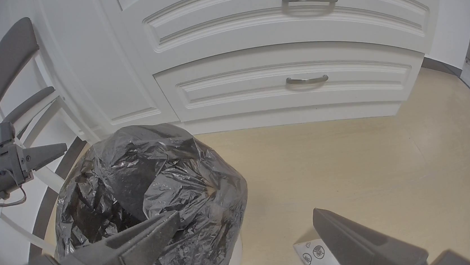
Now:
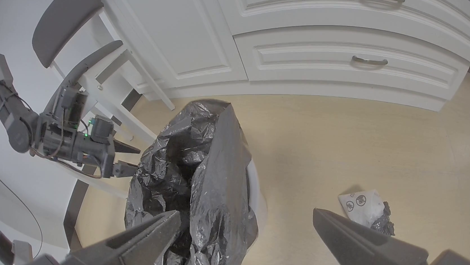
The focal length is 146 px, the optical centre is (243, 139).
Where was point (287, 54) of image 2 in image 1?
[213, 88]
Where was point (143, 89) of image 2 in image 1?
[84, 136]
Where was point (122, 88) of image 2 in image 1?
[65, 136]
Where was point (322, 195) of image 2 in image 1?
[274, 248]
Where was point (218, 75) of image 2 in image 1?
[149, 119]
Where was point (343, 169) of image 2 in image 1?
[295, 211]
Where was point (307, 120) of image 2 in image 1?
[248, 158]
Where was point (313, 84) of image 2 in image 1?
[250, 116]
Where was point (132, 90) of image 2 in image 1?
[76, 137]
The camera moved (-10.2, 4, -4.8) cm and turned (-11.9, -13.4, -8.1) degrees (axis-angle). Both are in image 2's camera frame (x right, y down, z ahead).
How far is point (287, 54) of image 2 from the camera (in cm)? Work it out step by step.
Match in image 1: (213, 88)
Lens distortion: too large to triangulate
Estimated depth: about 39.3 cm
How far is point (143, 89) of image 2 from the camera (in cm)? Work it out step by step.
Match in image 1: (84, 136)
Lens distortion: too large to triangulate
Estimated depth: about 78.2 cm
